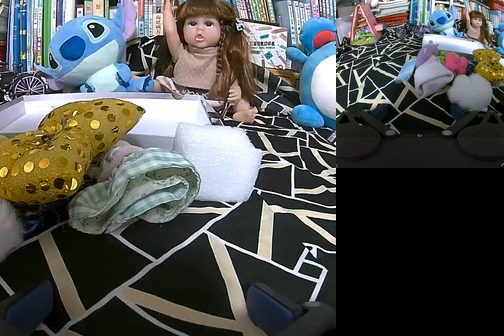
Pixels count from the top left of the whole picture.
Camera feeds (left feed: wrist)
The length of the green striped cloth at (x=139, y=192) is about 0.077 m.
The white box at (x=170, y=111) appears at a camera distance of 0.458 m.
Given the green striped cloth at (x=139, y=192) and the white foam block at (x=218, y=161), the farther one from the lens is the white foam block.
